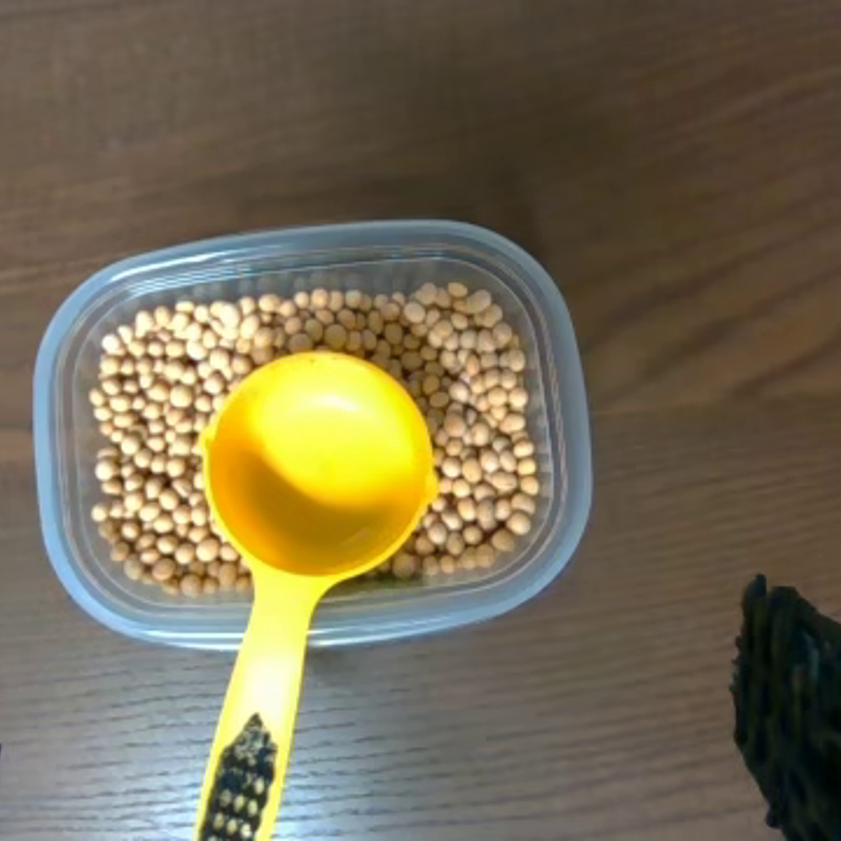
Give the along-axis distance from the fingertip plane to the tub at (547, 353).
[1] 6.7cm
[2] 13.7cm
2
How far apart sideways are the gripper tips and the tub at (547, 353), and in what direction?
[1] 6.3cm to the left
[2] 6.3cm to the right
2
